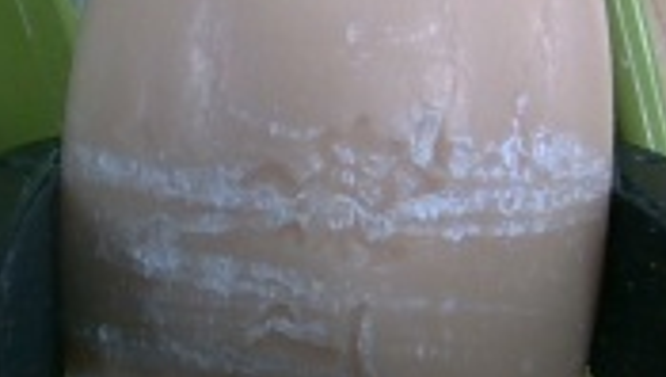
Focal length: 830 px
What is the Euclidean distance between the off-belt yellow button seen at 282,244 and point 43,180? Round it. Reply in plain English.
I can't tell, because I don't see any off-belt yellow button.
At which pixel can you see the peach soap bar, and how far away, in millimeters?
344,97, 72 mm
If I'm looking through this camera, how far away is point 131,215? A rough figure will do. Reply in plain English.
77 mm from the camera.
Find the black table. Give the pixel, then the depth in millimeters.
The camera can't see the black table from here.
